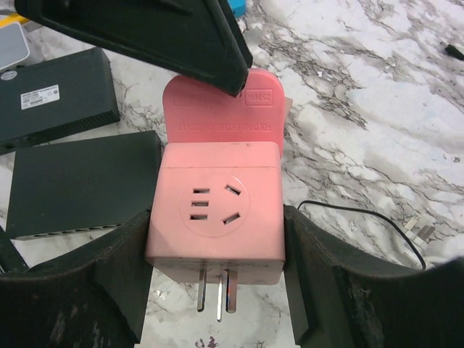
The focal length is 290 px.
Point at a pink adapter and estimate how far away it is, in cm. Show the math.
Position in the image: (216, 231)
Endpoints: (156, 192), (282, 196)
Apparent size = √((282 - 156)² + (196 - 192)²) = 126 px
Physical size ≈ 5.5 cm
Distance = focal length × physical size / apparent size = 290 × 5.5 / 126 = 12.7 cm
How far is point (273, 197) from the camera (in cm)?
12.2
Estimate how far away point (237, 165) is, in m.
0.130
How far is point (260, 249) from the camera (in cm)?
11.3
